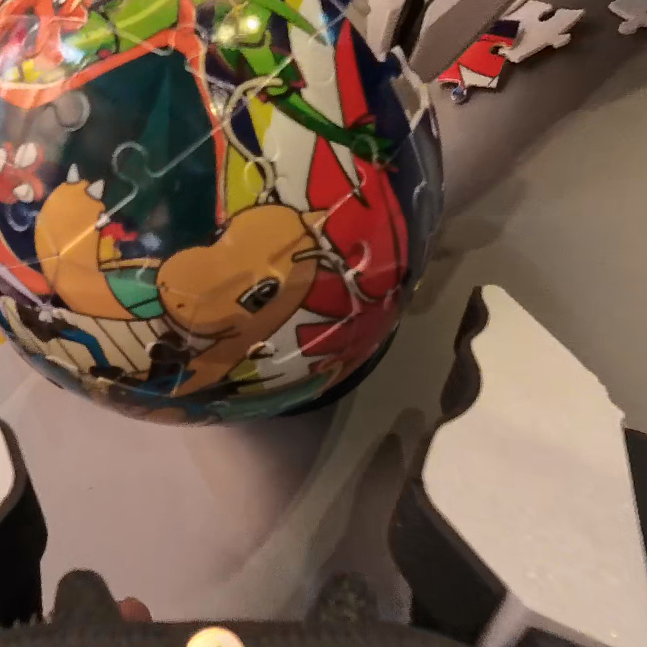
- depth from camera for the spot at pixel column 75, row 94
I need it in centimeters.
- approx. 7.6 cm
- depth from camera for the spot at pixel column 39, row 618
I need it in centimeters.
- approx. 17.8 cm
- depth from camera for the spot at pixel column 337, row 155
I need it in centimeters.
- approx. 8.9 cm
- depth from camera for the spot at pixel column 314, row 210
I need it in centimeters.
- approx. 8.9 cm
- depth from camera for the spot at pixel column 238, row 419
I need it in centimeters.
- approx. 12.1 cm
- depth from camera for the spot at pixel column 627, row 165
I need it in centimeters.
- approx. 18.6 cm
